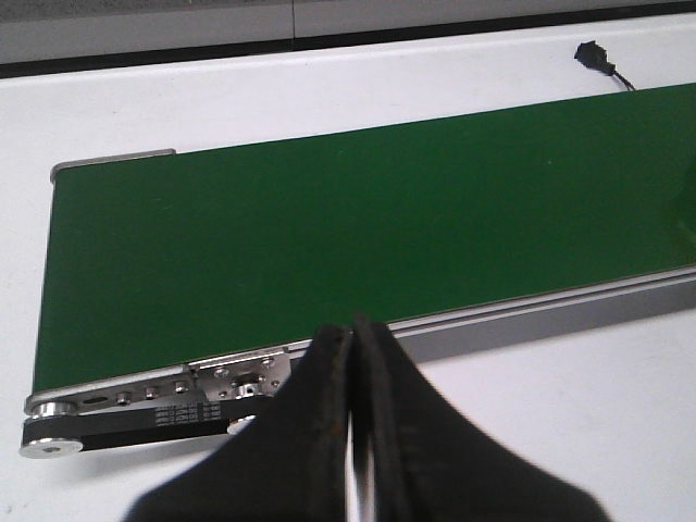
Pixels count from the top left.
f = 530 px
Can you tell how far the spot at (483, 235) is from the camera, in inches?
approx. 13 inches
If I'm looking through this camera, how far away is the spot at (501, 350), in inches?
approx. 14 inches
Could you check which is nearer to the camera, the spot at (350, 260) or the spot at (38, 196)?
the spot at (350, 260)
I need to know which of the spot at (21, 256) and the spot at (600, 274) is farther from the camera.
the spot at (21, 256)
